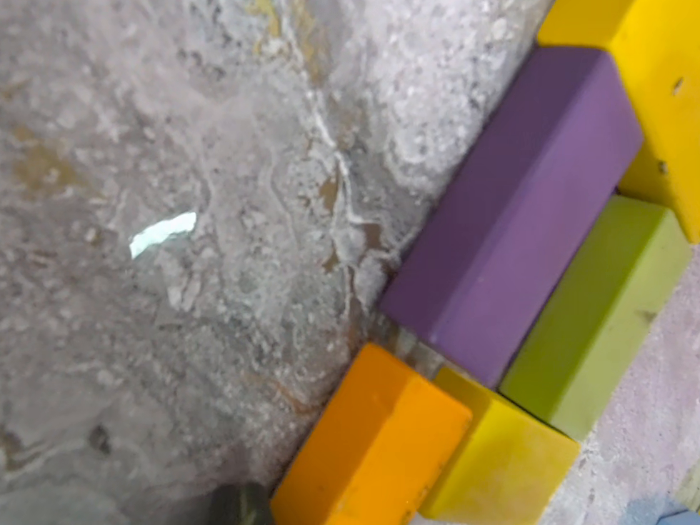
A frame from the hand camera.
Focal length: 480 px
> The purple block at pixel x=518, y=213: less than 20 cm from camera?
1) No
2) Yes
2
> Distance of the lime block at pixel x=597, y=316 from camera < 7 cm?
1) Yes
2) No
2
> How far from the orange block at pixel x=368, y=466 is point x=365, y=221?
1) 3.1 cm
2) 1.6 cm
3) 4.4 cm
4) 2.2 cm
3
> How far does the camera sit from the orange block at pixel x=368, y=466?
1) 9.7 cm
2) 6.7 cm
1
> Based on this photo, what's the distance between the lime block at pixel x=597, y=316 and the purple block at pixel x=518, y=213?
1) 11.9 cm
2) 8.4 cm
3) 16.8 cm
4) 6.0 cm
4
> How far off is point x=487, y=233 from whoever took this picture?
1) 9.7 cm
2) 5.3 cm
1
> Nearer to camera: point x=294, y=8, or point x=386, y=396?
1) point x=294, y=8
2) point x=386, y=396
1
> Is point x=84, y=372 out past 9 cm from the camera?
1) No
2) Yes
1
